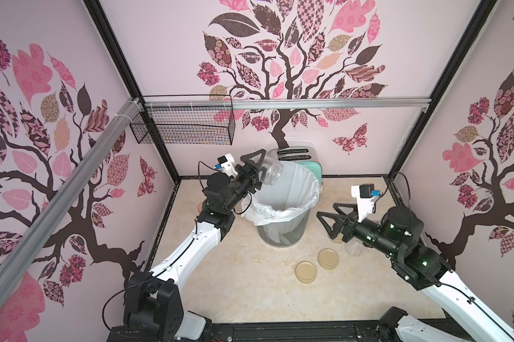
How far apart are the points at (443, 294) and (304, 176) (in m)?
0.56
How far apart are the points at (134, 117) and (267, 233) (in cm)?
67.0
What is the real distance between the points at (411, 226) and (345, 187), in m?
0.75
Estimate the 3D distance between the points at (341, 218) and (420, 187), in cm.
75.9
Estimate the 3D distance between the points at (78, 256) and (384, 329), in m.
0.91
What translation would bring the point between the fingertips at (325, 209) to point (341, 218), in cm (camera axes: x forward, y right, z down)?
-10.0, 1.7, 1.6
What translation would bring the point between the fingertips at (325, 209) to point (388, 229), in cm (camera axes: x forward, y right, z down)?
-15.5, 10.1, 3.5
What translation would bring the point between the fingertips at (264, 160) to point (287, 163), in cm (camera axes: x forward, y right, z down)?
17.1, 8.2, -1.7
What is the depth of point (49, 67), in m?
0.57
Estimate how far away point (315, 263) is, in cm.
92.5
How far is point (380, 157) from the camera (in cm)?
121.5
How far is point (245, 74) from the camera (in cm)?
87.0
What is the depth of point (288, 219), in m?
0.76
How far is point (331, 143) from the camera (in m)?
1.15
